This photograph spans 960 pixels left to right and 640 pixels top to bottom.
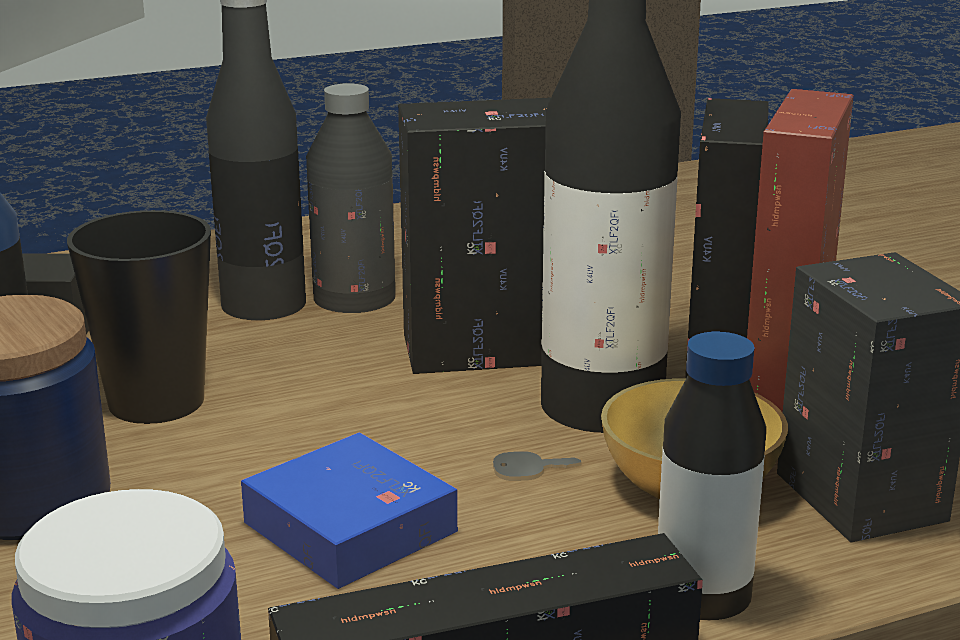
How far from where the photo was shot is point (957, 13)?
19.778 feet

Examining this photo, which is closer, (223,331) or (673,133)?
(673,133)

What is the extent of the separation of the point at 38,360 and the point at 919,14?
578.4 centimetres

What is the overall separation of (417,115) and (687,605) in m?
0.376

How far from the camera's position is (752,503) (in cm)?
68.9

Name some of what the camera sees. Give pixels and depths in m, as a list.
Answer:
- key (527,465): 0.836 m
- cup (146,309): 0.849 m

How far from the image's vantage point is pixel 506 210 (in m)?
0.911

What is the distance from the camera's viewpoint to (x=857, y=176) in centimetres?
130.5

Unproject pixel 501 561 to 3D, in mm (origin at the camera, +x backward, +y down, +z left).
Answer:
(-753, 123, -11)

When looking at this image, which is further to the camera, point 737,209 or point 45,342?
point 737,209

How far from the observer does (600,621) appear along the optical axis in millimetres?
656

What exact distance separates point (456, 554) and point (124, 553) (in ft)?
0.717

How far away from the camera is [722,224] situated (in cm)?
85.7

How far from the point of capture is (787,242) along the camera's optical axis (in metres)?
0.818

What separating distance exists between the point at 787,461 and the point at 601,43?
25.1 centimetres

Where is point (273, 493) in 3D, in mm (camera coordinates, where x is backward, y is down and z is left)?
(-762, 89, 106)

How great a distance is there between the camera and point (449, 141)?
0.887m

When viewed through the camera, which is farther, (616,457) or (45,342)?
(616,457)
